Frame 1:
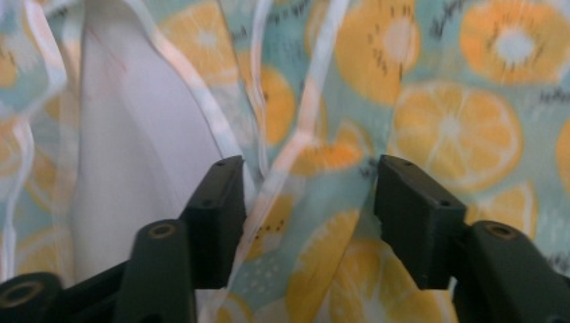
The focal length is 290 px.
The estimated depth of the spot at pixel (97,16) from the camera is 14.7 cm.
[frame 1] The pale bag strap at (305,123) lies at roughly 10.9 cm from the camera.
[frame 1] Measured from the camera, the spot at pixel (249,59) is 13.4 cm away.
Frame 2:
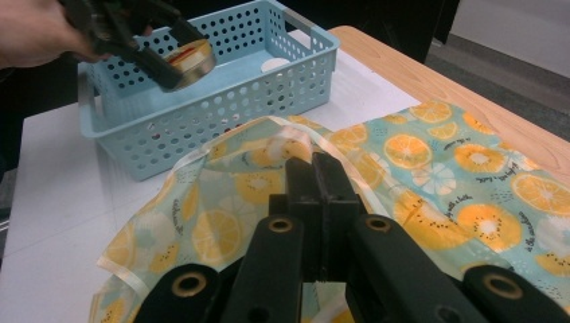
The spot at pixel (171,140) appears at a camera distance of 31.6 cm.
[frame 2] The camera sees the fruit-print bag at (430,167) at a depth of 30.9 cm.
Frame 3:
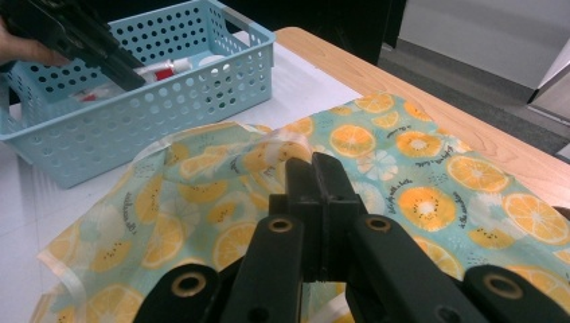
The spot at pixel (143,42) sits 43.7 cm from the camera.
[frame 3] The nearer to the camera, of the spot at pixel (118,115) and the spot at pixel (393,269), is the spot at pixel (393,269).
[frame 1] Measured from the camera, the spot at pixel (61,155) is 13.6 cm away.
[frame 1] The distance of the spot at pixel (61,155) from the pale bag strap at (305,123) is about 11.6 cm.
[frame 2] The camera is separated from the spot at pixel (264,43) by 50.5 cm.
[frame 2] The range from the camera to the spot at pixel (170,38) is 43.5 cm.
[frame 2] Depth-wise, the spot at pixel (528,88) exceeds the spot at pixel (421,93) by 93.3 cm.
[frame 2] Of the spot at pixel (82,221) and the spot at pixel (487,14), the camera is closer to the spot at pixel (82,221).
